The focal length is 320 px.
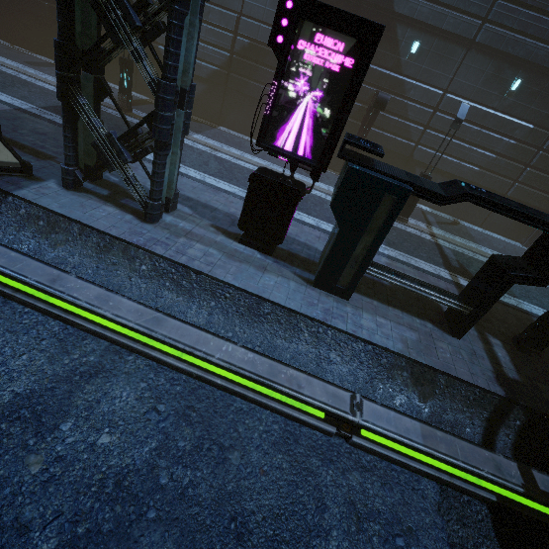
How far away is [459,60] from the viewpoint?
15.9 m

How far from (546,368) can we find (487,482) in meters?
4.62

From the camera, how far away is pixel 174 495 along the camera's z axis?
5.18 meters

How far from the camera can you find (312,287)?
8.95 metres

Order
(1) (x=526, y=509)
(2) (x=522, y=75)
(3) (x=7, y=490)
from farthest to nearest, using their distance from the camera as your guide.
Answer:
1. (2) (x=522, y=75)
2. (1) (x=526, y=509)
3. (3) (x=7, y=490)

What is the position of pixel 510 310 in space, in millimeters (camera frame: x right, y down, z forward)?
(8725, 1288, 11761)

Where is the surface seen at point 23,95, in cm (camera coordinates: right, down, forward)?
(-1124, -803, 1381)

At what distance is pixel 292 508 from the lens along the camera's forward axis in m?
5.55

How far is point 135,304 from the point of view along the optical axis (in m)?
6.98

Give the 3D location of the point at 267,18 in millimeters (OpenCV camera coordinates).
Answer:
(-378, -14098, 16783)

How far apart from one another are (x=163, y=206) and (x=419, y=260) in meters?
9.92

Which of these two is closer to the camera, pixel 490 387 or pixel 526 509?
pixel 526 509

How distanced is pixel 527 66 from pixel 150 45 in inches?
718

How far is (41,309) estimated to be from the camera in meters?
6.87

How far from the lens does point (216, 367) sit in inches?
274

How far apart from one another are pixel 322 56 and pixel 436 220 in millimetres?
14233

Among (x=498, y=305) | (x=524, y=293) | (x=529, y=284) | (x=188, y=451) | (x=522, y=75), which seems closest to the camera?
(x=188, y=451)

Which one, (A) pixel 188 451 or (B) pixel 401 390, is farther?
(B) pixel 401 390

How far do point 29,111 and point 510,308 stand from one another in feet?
67.0

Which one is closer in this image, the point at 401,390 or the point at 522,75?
the point at 401,390

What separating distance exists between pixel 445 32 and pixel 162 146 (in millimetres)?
16331

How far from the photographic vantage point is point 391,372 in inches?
312

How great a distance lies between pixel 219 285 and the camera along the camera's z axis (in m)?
8.04
